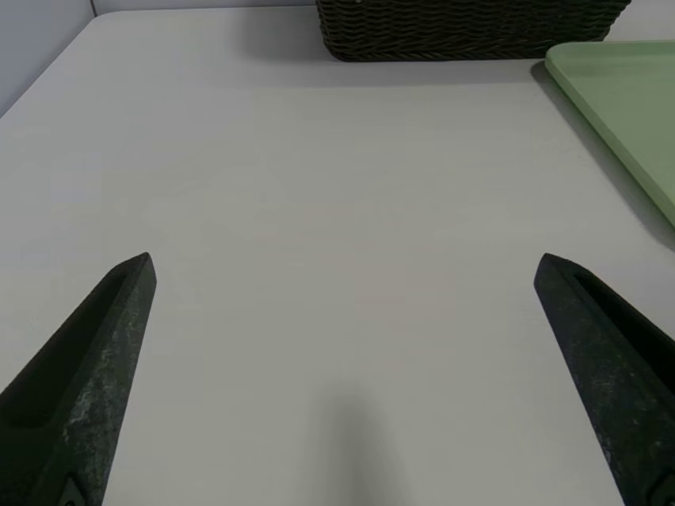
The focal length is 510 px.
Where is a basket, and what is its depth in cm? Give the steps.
Position in the image: (376, 30)
Endpoints: (322, 30), (608, 30)
Apparent span = 608 - 322 = 286 px
Actual span ≈ 23.3 cm
Distance from the camera = focal length × actual span / apparent span = 510 × 23.3 / 286 = 41.5 cm
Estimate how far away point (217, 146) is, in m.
0.346
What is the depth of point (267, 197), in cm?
30.2
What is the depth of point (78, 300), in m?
0.249
